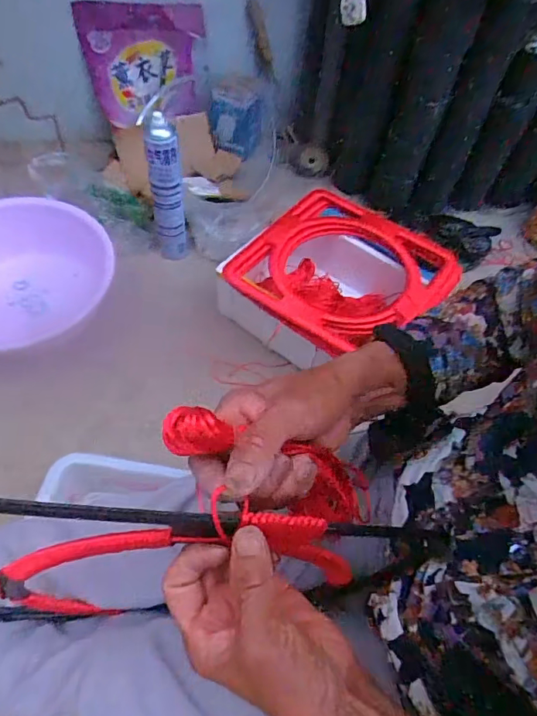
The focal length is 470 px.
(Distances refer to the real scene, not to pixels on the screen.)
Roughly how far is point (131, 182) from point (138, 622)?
3.492 ft

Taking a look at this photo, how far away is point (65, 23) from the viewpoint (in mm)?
1117

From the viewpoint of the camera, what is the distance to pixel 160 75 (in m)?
1.19

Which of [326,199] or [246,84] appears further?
[246,84]

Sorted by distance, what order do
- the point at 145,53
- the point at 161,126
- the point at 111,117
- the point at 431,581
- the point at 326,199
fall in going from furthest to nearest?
1. the point at 111,117
2. the point at 145,53
3. the point at 326,199
4. the point at 161,126
5. the point at 431,581

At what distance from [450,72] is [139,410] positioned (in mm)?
968

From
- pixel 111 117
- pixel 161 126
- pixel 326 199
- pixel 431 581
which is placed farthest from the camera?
pixel 111 117

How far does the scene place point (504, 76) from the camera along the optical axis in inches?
39.85

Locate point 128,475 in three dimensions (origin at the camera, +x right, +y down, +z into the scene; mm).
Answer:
(-216, 181, 717)

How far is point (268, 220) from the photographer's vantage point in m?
1.10

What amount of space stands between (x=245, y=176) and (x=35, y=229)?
1.827ft

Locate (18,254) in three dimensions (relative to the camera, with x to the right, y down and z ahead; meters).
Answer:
(-0.533, -0.222, 0.994)

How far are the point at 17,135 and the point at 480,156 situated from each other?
3.909 ft

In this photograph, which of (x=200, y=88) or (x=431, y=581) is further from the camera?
(x=200, y=88)

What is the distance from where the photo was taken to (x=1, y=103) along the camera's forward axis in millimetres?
1091

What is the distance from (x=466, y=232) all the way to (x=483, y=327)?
0.88 m

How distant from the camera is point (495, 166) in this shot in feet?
3.86

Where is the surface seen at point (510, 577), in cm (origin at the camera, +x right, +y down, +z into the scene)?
(14.5, 13.2, 27.8)

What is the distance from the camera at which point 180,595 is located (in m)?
0.27

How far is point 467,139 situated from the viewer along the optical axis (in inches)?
44.56

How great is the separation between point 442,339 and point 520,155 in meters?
1.04

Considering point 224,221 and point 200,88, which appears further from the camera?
point 200,88

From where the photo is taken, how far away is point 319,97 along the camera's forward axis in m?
1.20
